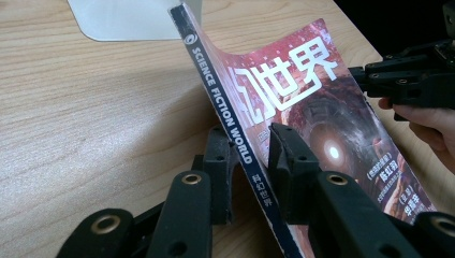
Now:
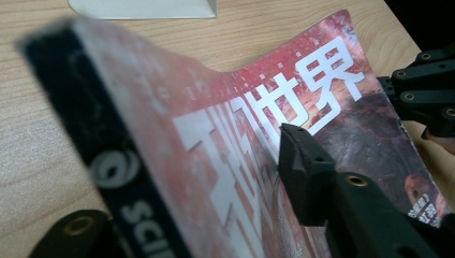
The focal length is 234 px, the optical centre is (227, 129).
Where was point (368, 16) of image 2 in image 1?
[338, 35]
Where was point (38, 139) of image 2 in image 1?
[57, 133]
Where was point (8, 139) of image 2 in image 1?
[34, 133]
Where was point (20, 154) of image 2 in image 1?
[44, 145]
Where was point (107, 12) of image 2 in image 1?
[111, 35]
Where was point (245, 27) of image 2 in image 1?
[227, 45]
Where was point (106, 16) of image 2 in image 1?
[110, 38]
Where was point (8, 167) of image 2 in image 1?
[34, 154]
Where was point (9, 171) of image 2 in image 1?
[35, 157]
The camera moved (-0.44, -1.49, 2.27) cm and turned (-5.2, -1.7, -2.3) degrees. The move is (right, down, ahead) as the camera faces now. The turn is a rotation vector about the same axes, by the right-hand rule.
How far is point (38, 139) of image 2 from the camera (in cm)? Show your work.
In image 1: (57, 133)
Lens distortion: small
Corrected for the turn = (57, 133) rotated by (5.2, 1.7, 2.3) degrees = (67, 105)
Disparity in y = 105 - 139 = -34 px
Pixels from centre = 105 - 129 = -24 px
Depth = (focal length * move down - pixels from centre * move ahead) / disparity = (234 * (-1.49) - (-24) * 2.27) / (-34) = (-348.66 - (-54.48)) / (-34) = -294.18 / (-34) = 8.7 cm
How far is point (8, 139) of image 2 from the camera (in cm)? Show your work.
In image 1: (34, 133)
Lens distortion: small
Corrected for the turn = (34, 133) rotated by (5.2, 1.7, 2.3) degrees = (45, 104)
Disparity in x = 45 - 8 = 37 px
Pixels from centre = 45 - 227 = -182 px
Depth = (focal length * move right - pixels from centre * move ahead) / disparity = (234 * (-0.44) - (-182) * 2.27) / 37 = (-102.96 - (-413.14)) / 37 = 310.18 / 37 = 8.4 cm
